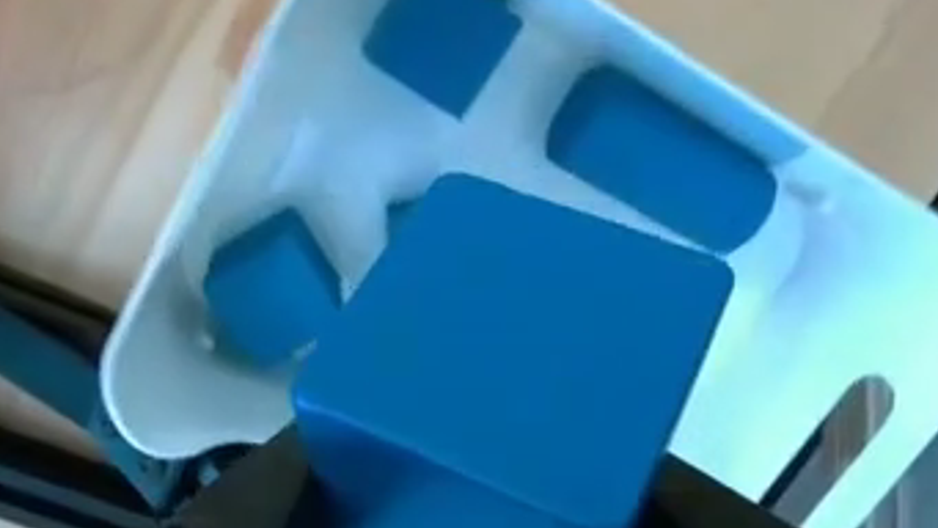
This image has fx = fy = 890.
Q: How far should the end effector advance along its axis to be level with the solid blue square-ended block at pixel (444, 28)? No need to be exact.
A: Something like 6 inches.
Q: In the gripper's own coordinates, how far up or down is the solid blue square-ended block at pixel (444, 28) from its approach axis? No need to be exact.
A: Go 2 inches up.
